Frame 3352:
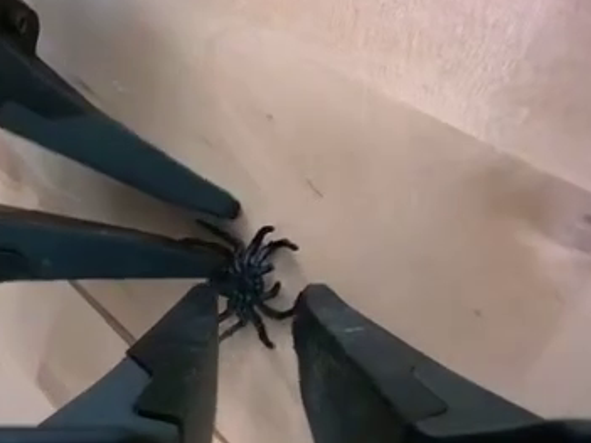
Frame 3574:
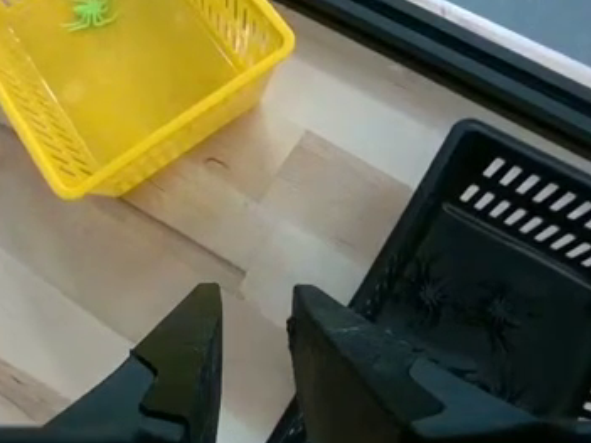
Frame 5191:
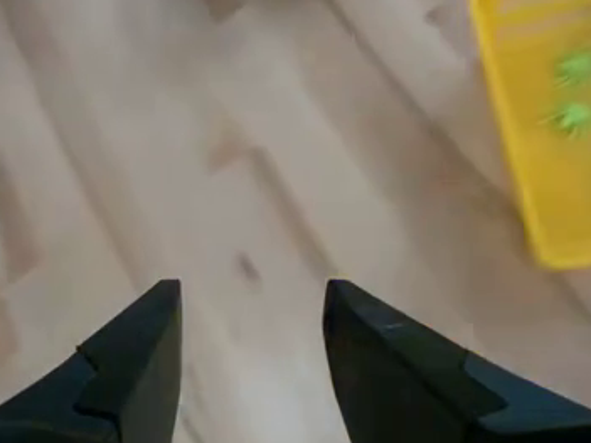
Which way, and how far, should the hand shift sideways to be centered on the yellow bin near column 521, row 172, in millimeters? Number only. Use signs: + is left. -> -136
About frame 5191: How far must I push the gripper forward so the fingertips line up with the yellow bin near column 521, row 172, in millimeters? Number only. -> 158
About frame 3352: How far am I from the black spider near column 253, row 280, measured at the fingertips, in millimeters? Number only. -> 8
